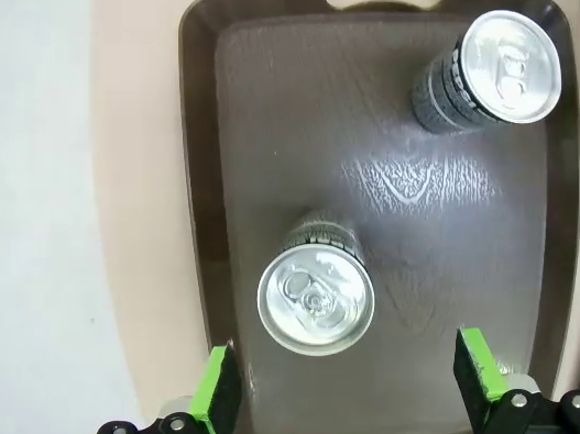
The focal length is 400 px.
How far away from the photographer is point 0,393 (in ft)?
1.183

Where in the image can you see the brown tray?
(239, 123)

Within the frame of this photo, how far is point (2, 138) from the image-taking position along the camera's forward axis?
29.8 cm

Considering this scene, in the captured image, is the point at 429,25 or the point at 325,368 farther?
the point at 325,368

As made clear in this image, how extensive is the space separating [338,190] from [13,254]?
0.307 metres

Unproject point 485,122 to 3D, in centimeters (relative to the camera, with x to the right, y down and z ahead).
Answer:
(9.4, -4.6, 17.3)

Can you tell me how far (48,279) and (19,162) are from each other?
0.110m

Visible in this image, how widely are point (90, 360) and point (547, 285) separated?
41.2 cm

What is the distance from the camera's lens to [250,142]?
0.921ft

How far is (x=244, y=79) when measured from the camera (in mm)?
274

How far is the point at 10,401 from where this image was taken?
36.0 centimetres

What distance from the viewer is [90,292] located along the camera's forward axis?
315 mm

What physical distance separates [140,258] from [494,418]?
0.285 metres

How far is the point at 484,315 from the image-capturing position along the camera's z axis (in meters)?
0.288

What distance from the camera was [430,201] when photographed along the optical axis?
0.908ft

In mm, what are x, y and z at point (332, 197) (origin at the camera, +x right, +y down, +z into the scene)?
(30, -14, 282)
